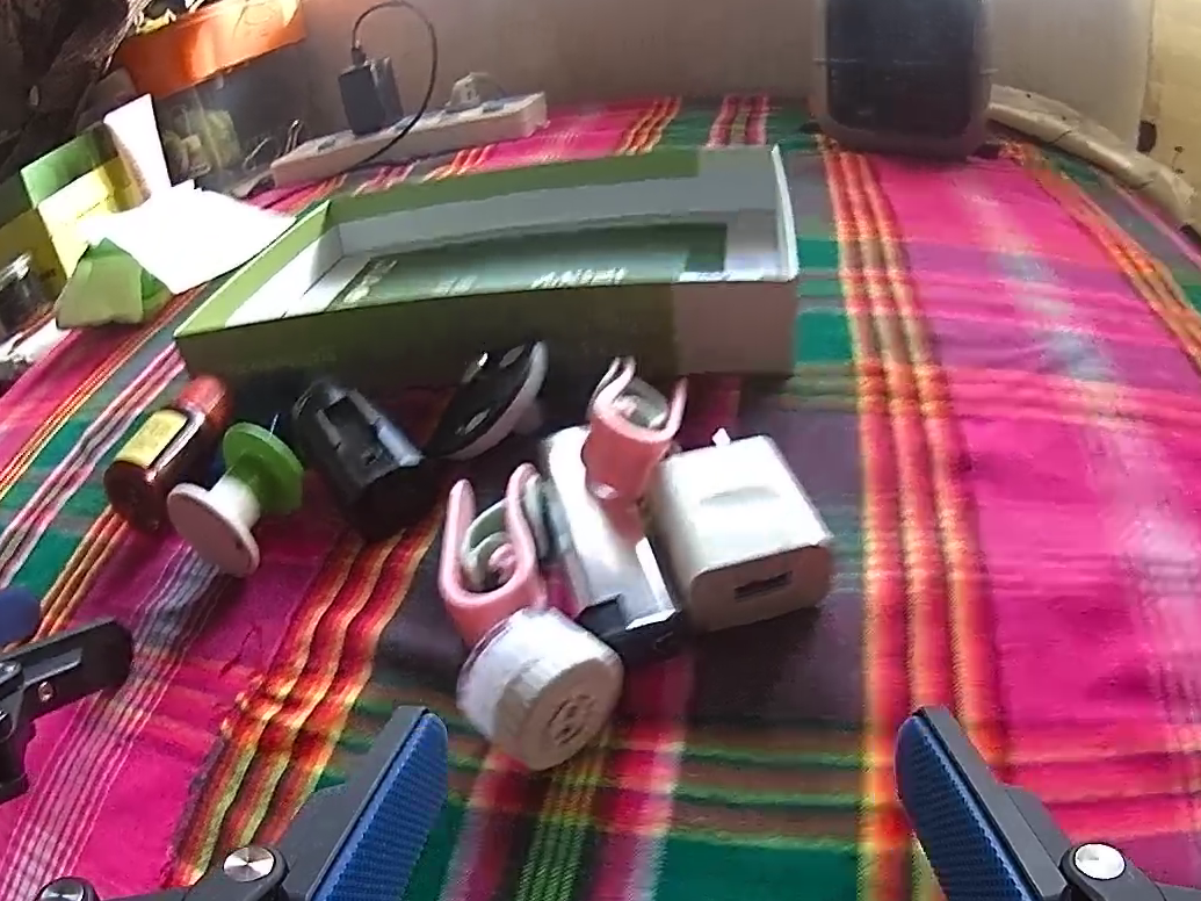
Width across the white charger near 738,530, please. 3.5 cm
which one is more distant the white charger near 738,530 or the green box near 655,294 the green box
